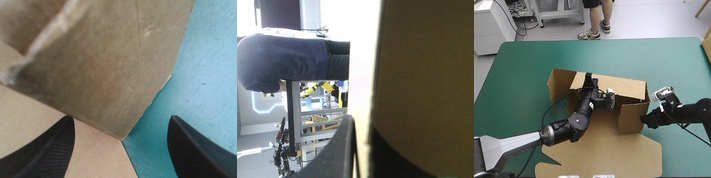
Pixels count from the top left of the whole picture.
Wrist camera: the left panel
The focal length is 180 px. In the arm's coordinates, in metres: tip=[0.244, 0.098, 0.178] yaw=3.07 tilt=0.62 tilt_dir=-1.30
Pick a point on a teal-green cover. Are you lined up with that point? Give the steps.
Teal-green cover: at (207, 74)
Spot straight below the gripper: (139, 125)
Gap right in the image ≈ 0.080 m
Gap up in the image ≈ 0.061 m
Image right, in the arm's axes = (cos(yaw), sin(yaw)) = (cos(3.07), sin(3.07)) = (-0.997, 0.072)
Image up, in the arm's axes = (-sin(yaw), cos(yaw)) = (-0.072, -0.997)
Move = gap right × image right + gap up × image up = 0.080 × (-0.997, 0.072) + 0.061 × (-0.072, -0.997) = (-0.084, -0.055) m
Target = tip + move = (0.244, 0.098) + (-0.084, -0.055) = (0.160, 0.043) m
Length of the move = √((-0.084)² + (-0.055)²) = 0.100 m
Lined up (within 0.02 m)? 0.100 ≥ 0.02, so no
